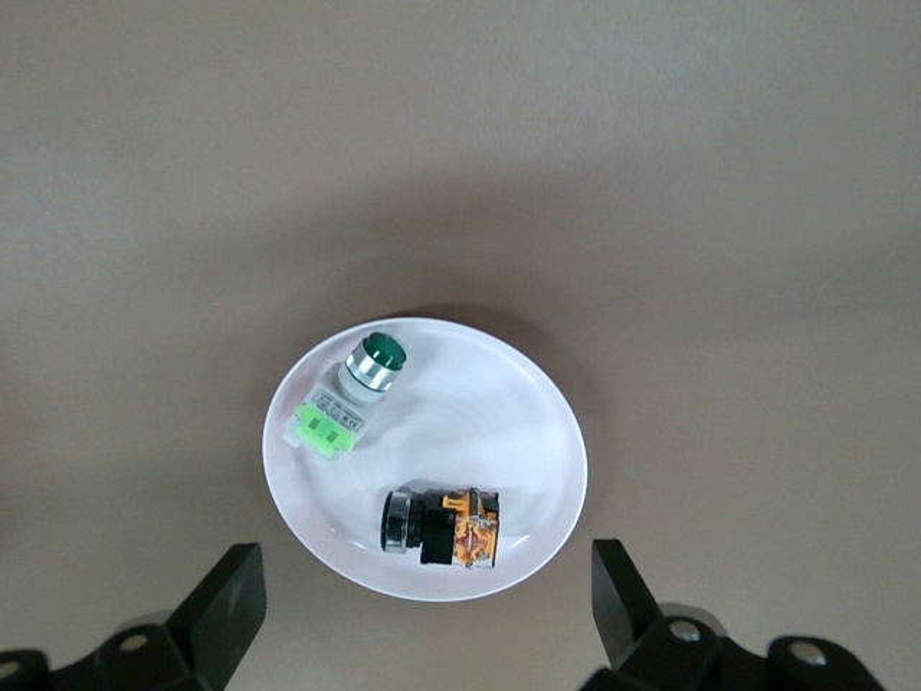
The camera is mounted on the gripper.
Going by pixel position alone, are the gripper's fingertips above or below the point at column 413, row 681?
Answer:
above
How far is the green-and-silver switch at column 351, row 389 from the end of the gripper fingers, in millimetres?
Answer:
about 139 mm
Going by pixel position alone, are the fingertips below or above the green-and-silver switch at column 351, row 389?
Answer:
below
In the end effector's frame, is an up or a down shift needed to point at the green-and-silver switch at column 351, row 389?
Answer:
up
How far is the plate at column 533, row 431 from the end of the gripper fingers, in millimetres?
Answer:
about 160 mm
